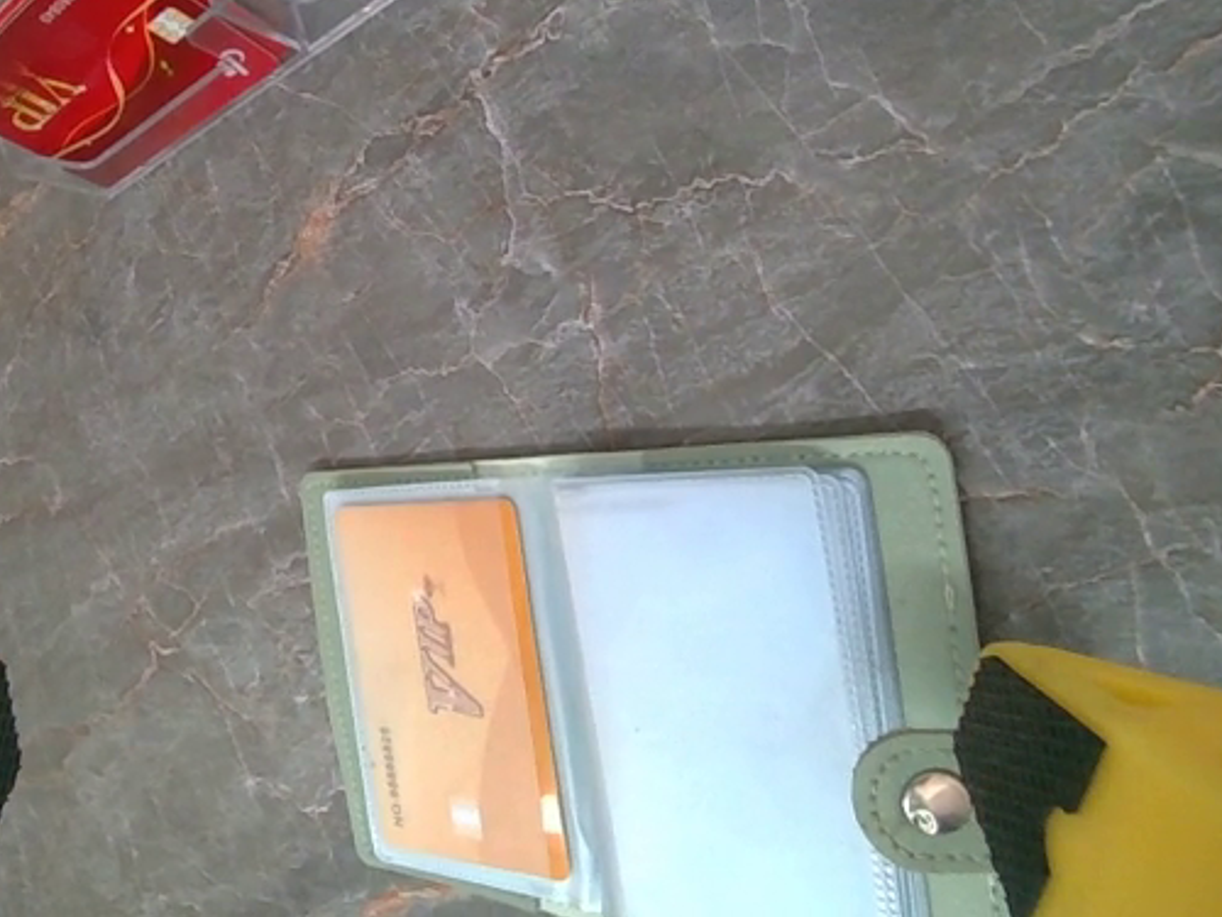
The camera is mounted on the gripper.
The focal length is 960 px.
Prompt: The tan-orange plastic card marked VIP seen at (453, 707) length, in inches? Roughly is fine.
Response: 3 in

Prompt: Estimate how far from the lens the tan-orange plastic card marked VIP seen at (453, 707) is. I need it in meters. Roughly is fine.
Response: 0.22 m

